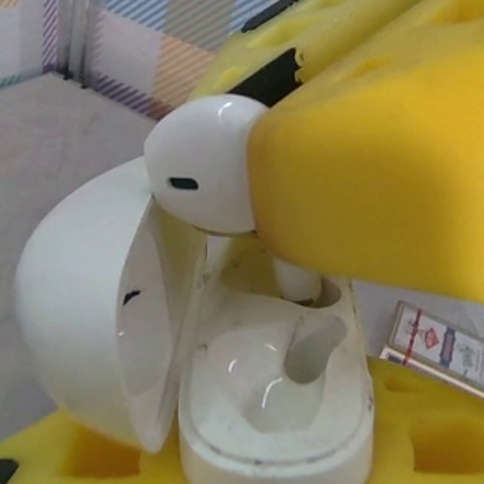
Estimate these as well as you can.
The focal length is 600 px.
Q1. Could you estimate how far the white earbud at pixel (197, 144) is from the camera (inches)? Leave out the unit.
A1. 2.4

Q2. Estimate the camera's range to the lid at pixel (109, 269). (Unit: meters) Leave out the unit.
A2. 0.056

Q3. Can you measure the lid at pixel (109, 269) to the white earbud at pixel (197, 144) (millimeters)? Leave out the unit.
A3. 15

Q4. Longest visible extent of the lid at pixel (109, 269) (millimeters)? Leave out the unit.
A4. 31

